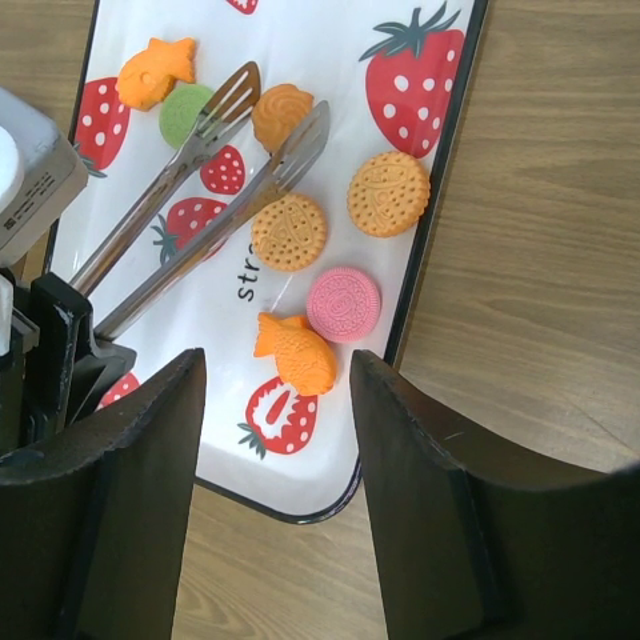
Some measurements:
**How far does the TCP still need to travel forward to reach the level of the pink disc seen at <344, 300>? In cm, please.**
11.9 cm

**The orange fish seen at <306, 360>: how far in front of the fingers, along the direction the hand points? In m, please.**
0.092 m

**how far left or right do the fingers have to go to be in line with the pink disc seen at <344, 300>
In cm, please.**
4.1 cm to the right

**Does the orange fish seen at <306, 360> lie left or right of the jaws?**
right

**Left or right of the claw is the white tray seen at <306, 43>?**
right

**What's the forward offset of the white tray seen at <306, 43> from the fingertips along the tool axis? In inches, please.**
10.0 in

